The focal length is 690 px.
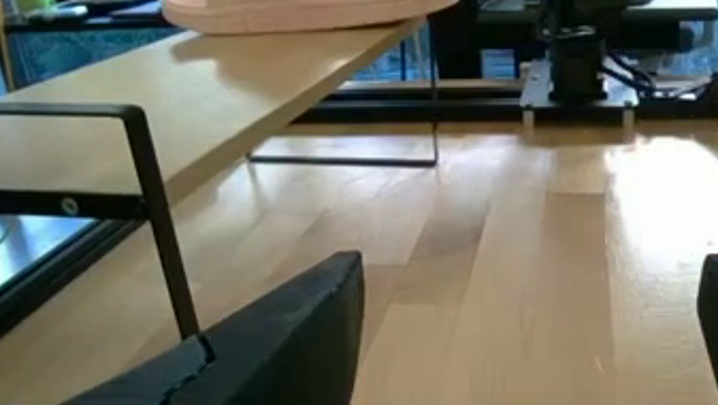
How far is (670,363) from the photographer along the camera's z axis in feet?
1.17

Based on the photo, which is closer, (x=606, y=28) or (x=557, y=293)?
(x=557, y=293)

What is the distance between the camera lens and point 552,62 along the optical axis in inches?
28.63

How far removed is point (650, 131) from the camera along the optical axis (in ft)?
2.23

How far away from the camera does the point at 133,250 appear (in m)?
0.57

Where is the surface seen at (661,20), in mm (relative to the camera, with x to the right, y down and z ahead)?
(465, -281, 992)

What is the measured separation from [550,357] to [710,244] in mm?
173

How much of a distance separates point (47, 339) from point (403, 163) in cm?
33.5

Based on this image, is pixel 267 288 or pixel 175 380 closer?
pixel 175 380

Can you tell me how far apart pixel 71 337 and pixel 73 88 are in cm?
15.6

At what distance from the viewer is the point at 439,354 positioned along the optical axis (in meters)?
0.39

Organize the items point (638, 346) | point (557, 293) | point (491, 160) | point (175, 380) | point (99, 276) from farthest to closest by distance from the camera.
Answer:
point (491, 160), point (99, 276), point (557, 293), point (638, 346), point (175, 380)

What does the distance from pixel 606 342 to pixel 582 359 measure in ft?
0.07

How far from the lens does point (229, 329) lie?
0.08m

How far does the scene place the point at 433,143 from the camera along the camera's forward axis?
0.71 metres

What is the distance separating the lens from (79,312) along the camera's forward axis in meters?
0.50

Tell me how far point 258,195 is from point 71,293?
178 mm

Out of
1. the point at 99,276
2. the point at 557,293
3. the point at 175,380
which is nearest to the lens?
the point at 175,380

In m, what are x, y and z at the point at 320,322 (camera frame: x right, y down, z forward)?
(-0.004, 0.014, 0.086)

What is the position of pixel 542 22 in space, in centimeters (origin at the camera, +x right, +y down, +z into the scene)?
(19.5, -19.2, 70.7)

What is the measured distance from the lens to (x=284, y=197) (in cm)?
63.3

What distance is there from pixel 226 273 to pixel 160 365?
0.45 meters
